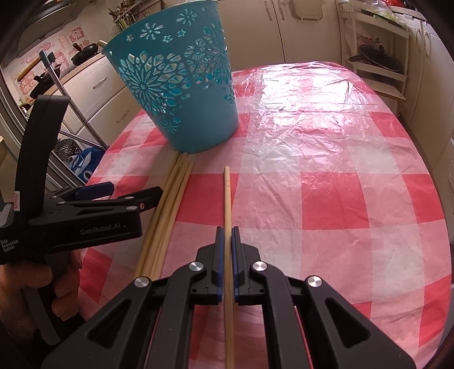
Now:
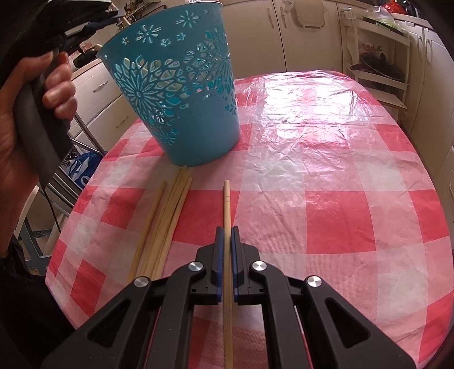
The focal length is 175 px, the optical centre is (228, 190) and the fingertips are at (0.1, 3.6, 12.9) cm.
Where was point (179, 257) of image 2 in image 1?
[183, 235]
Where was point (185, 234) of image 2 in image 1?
[188, 214]
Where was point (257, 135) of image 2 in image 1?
[255, 123]
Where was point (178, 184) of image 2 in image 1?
[180, 170]
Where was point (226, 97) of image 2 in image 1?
[224, 87]
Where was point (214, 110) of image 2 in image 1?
[214, 99]
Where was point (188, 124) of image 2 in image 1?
[190, 113]
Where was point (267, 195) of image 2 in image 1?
[264, 177]
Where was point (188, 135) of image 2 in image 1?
[190, 124]
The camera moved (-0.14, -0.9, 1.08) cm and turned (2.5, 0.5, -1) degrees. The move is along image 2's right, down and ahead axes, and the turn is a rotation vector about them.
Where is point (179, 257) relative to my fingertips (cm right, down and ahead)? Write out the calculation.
In image 1: (183, 235)
Lens distortion: too large to triangulate
Depth ≈ 13.0 cm
Right of the camera ≈ -3.9 cm
Down from the camera ≈ 5.4 cm
From the fingertips = (right, down, depth) − fingertips = (-3.9, 5.4, 13.0) − (0.1, 3.6, 12.9) = (-4.0, 1.8, 0.1) cm
Between the fingers? maybe
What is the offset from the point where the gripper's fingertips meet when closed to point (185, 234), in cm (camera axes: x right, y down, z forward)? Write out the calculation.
In image 1: (188, 214)
Lens distortion: small
With the camera's turn undone = (188, 214) rotated by (-2.5, -0.5, 1) degrees = (186, 221)
Disparity in y = 221 − 234 = -13 px
Pixels from centre = 221 − 190 = 31 px
Depth = (focal length × move down − pixels from centre × move ahead) / disparity = (175 × (-0.9) − 31 × 1.08) / (-13) = (-157.5 − 33.48) / (-13) = -190.98 / (-13) = 14.7 cm
Right of the camera ≈ -3.7 cm
Down from the camera ≈ 3.9 cm
From the fingertips = (right, down, depth) − fingertips = (-3.7, 3.9, 14.7) − (0.1, 3.6, 12.9) = (-3.8, 0.3, 1.8) cm
Between the fingers? no
